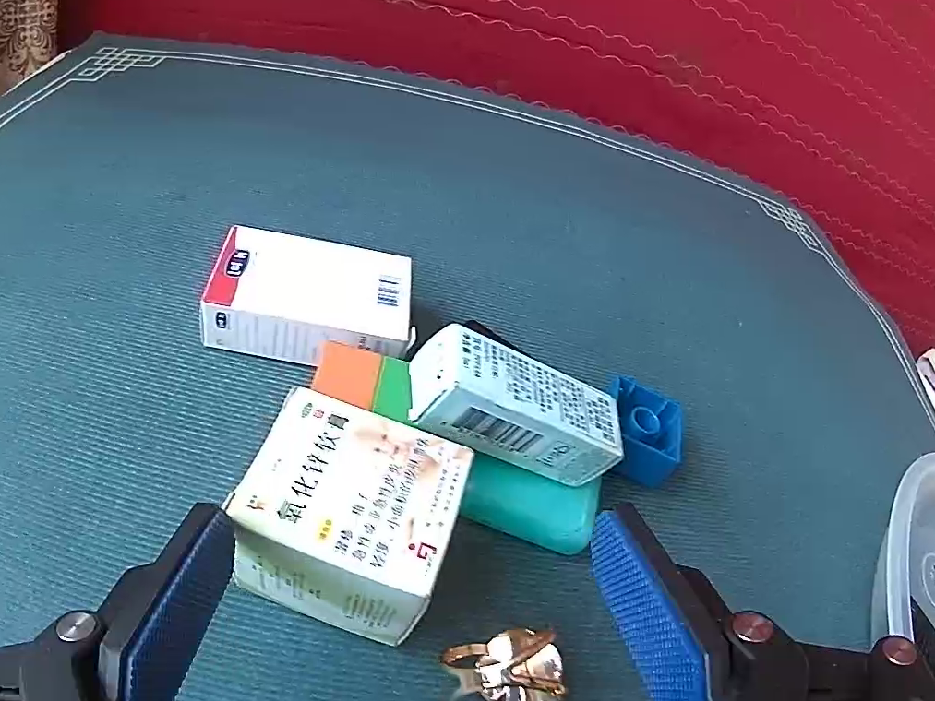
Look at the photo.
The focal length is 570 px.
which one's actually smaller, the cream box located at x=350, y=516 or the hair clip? The hair clip
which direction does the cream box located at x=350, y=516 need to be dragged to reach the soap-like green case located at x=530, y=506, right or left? Right
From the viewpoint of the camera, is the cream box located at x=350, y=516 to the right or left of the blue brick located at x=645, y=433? Left
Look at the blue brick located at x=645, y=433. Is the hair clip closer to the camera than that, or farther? Closer
